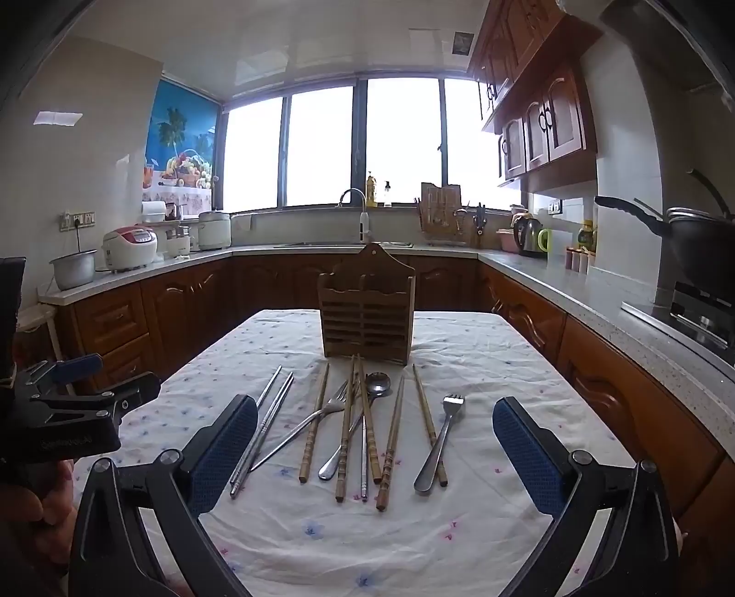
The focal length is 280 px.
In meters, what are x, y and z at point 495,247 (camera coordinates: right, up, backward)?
(0.823, 0.453, -1.740)

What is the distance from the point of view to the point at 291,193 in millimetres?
2129

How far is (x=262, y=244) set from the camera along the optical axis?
6.808 ft

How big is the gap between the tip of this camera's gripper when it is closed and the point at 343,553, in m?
0.142

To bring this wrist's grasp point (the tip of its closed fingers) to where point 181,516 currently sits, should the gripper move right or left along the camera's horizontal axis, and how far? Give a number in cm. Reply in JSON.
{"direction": "left", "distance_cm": 4.4}

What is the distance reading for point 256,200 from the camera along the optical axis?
216.9 cm

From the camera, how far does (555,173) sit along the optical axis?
3.526 ft

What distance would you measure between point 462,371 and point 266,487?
0.321m

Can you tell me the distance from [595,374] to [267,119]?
2.753m

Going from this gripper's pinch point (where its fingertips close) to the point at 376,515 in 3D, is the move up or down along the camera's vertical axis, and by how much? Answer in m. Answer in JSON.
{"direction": "down", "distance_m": 0.126}

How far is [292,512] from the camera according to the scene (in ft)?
0.613

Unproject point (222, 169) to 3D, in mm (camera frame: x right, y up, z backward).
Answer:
(-1392, 1345, -2085)

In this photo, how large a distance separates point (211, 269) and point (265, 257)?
12.89 inches

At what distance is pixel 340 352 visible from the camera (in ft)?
1.540

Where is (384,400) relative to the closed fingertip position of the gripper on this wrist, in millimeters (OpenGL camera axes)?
(14, -72, -220)

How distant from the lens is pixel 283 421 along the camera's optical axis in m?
0.302

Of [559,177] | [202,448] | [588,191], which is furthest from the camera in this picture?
[559,177]

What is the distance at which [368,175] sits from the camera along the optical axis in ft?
6.549

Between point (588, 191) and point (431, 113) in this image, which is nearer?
point (588, 191)

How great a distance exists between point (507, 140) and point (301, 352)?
1713 mm

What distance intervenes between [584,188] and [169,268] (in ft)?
6.857

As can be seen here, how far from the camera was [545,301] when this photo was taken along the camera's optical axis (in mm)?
598

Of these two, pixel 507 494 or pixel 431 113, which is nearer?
pixel 507 494

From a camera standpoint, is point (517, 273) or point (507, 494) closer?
point (507, 494)

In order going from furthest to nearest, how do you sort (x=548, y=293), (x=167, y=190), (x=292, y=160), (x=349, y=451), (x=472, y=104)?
(x=292, y=160) → (x=472, y=104) → (x=167, y=190) → (x=548, y=293) → (x=349, y=451)

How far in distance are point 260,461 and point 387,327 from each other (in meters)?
0.271

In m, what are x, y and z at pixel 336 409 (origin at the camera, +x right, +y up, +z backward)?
(-0.045, -0.115, -0.330)
